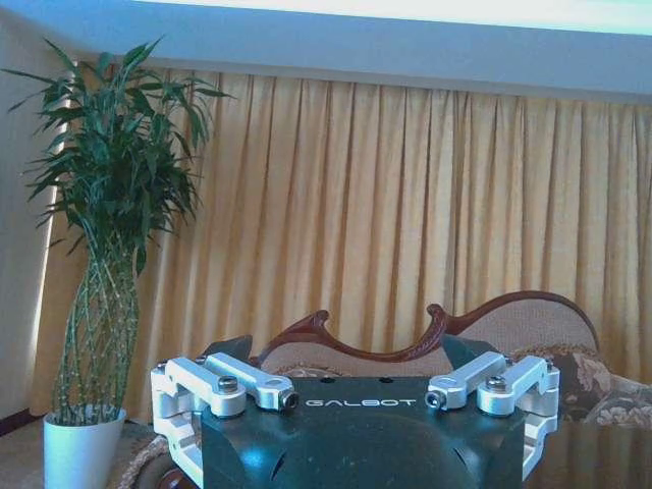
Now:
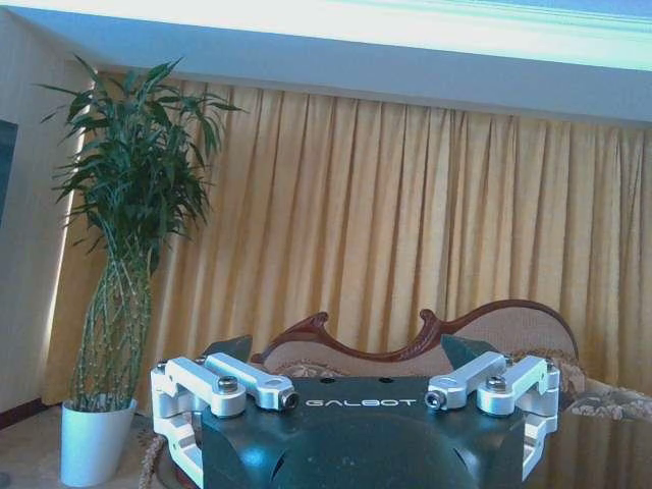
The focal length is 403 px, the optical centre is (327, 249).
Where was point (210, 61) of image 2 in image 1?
[194, 45]
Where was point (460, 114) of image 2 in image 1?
[464, 95]
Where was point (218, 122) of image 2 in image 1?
[205, 110]
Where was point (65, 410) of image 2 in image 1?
[47, 424]
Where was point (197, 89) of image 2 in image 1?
[183, 76]
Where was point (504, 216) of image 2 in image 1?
[513, 203]
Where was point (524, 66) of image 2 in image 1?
[533, 37]
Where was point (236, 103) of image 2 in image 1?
[226, 90]
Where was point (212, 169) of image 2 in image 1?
[200, 161]
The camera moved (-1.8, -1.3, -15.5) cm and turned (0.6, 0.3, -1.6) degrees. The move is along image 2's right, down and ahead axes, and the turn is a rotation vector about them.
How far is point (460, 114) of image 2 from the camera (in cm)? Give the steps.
In image 1: (464, 95)
Lens distortion: small
Without the rotation = (464, 95) rotated by (-0.6, -0.3, 1.6) degrees = (465, 104)
Parallax in y = 104 - 114 = -10 px
Pixels from centre = 104 - 249 = -145 px
Depth = (focal length * move down - pixels from centre * move ahead) / parallax = (403 * (-1.3) - (-145) * (-15.5)) / (-10) = (-523.9 - 2247.5) / (-10) = -2771.4 / (-10) = 277.1 cm
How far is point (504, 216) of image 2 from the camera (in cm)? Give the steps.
In image 1: (513, 203)
Lens distortion: small
Without the rotation = (513, 203) rotated by (-0.6, -0.3, 1.6) degrees = (511, 213)
Parallax in x = 511 - 504 = 7 px, too small to triangulate
Estimated depth ~ 273.7 cm
